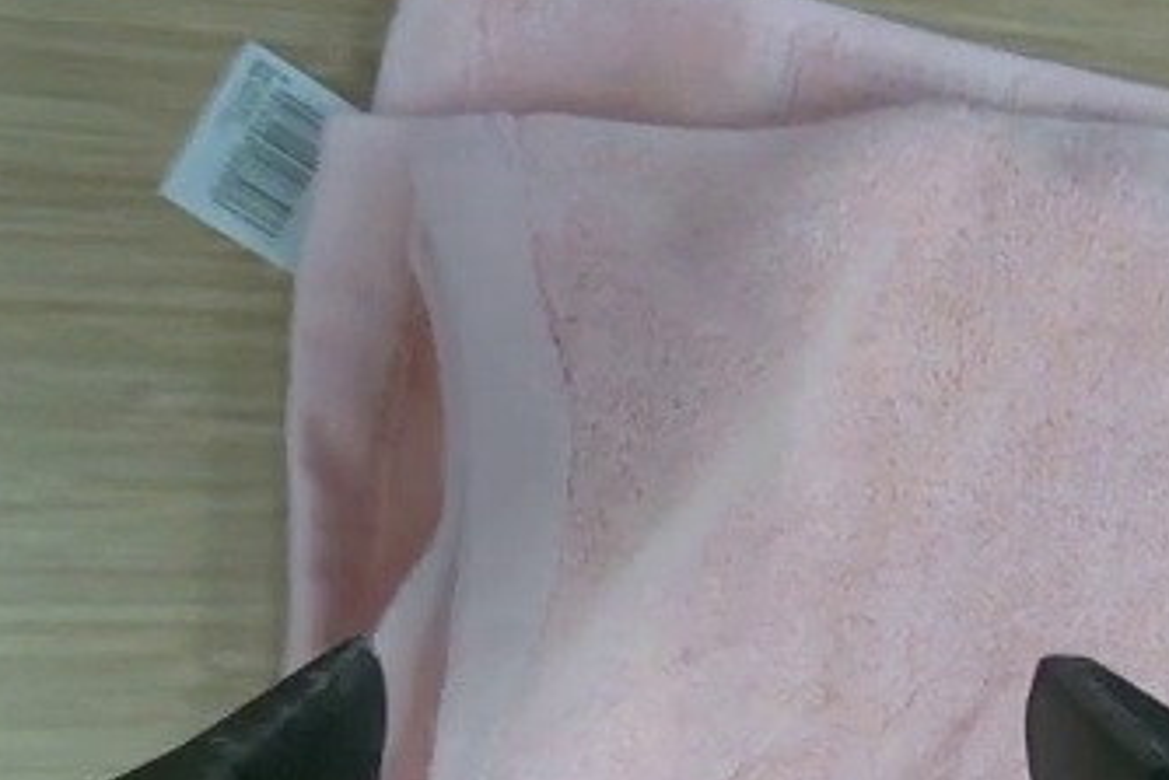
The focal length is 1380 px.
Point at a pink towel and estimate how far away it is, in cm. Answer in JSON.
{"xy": [789, 365], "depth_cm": 25.9}
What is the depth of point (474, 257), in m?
0.23
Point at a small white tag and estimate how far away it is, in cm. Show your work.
Location: (243, 173)
Opposite edges: (223, 231), (309, 78)
Span in pixels = √((309 - 223)² + (231 - 78)²) = 176 px
Physical span ≈ 2.9 cm
Depth = focal length × physical span / span in pixels = 1380 × 2.9 / 176 = 22.7 cm
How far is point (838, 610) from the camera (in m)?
0.27
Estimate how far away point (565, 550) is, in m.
0.25
